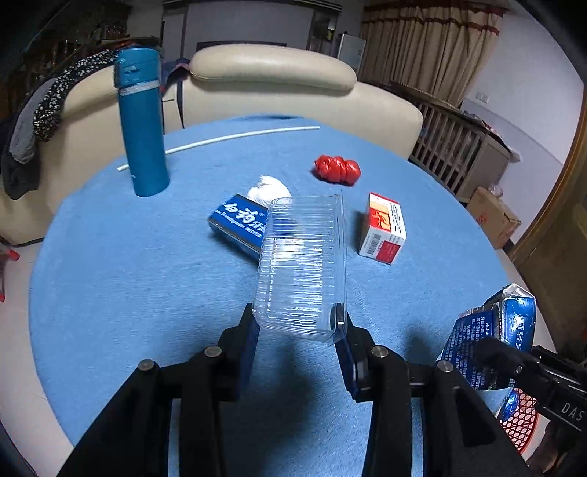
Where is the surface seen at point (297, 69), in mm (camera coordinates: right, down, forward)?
(13, -521, 488)

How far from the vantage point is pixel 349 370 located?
0.07 m

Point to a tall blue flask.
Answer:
[141, 125]

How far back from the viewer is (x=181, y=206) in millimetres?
279

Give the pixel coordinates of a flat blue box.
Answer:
(239, 220)

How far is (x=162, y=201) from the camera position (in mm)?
281

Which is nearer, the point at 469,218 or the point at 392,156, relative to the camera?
the point at 469,218

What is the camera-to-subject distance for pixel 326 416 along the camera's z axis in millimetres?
140

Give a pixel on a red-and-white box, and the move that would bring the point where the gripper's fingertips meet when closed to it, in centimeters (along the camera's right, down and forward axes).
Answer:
(383, 229), offset (10.0, -5.9, 10.2)

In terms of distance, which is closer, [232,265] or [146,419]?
[146,419]

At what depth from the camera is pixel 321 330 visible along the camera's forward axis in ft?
0.29

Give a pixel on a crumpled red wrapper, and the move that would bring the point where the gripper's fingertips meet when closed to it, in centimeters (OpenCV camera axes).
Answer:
[338, 169], offset (7.5, -17.1, 22.0)

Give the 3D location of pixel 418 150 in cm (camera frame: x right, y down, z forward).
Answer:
(125.2, -101.2, 184.4)

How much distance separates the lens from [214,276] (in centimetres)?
21.4

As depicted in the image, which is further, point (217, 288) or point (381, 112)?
point (381, 112)

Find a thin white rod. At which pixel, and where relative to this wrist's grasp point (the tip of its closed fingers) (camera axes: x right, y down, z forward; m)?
[221,139], offset (-0.164, -0.291, 0.321)

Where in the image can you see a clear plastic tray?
(303,264)

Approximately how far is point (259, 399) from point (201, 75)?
2.372 feet

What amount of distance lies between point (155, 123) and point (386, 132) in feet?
2.49

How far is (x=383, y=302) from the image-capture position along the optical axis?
0.22 meters

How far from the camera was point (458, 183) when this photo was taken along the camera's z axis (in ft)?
4.79

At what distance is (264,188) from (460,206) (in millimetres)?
489

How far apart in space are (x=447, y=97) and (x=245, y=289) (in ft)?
10.22
